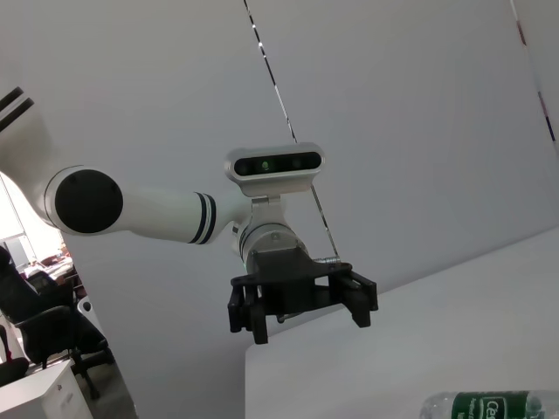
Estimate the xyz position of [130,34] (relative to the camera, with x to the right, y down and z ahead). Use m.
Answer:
(-0.238, -0.272, 0.822)

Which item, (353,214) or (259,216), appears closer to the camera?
(259,216)

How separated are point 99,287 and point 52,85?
325 mm

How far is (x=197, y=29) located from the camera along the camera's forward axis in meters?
0.828

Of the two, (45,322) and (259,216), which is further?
(45,322)

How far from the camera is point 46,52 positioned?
81.7 centimetres

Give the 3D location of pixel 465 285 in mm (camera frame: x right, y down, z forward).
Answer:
(268, 113, 793)

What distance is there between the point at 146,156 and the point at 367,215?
37.7 centimetres

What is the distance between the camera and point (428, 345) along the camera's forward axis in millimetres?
647

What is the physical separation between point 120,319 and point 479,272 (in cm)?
57.8

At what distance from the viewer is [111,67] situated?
2.712ft

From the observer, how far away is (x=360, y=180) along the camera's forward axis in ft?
2.908

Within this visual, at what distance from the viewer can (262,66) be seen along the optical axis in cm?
84.6

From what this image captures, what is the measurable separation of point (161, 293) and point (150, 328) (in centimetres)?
6.1

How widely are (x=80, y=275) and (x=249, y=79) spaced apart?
0.414 metres

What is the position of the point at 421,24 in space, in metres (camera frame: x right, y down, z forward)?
(0.218, -0.297, 0.854)

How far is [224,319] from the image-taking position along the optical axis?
2.896 feet

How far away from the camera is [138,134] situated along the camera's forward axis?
0.844 metres

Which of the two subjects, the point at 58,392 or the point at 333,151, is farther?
the point at 58,392

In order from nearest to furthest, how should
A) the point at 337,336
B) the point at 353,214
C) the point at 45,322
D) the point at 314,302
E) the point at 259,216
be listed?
the point at 314,302 < the point at 259,216 < the point at 337,336 < the point at 353,214 < the point at 45,322

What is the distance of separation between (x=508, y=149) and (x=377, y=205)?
9.26 inches

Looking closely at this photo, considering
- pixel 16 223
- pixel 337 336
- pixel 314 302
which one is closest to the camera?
pixel 314 302

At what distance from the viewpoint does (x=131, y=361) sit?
879 mm
